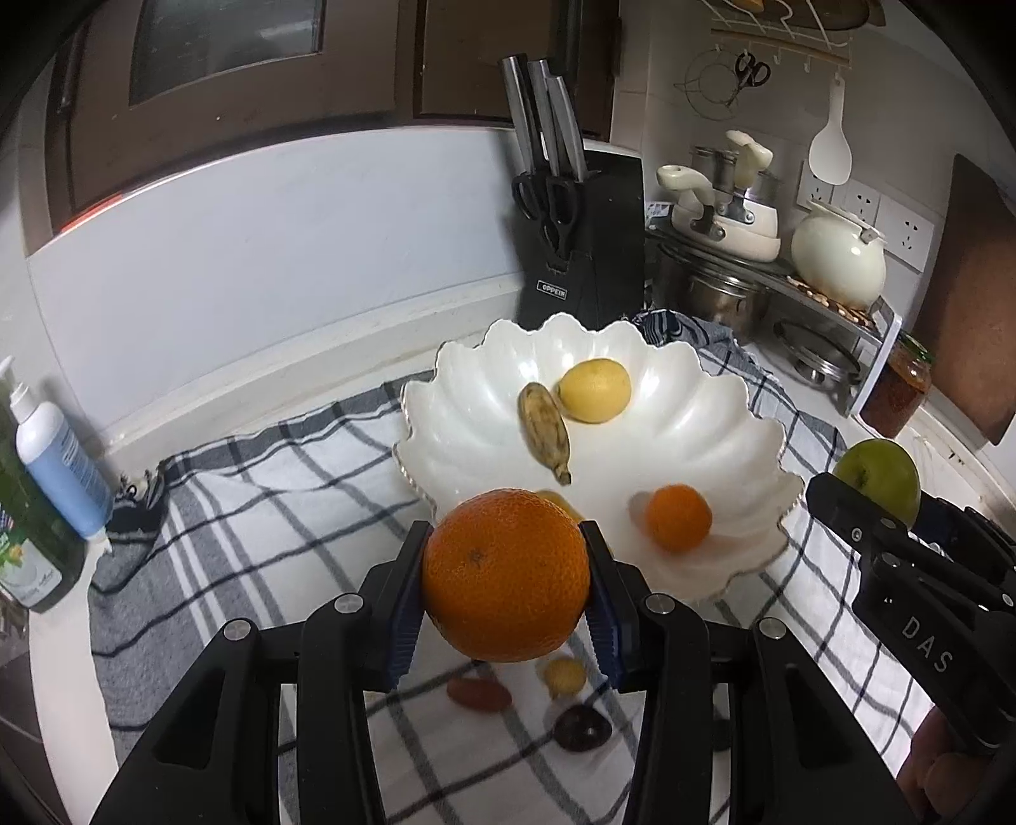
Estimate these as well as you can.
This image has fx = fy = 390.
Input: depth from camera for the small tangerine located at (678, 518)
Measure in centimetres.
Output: 22.0
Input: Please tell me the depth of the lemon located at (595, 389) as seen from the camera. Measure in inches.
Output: 12.2
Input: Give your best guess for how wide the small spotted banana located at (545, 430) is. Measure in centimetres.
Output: 3.3
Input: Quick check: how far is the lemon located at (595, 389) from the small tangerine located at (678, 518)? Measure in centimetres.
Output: 13.1
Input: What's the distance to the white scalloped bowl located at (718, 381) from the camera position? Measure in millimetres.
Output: 311
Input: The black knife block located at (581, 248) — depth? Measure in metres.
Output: 0.369
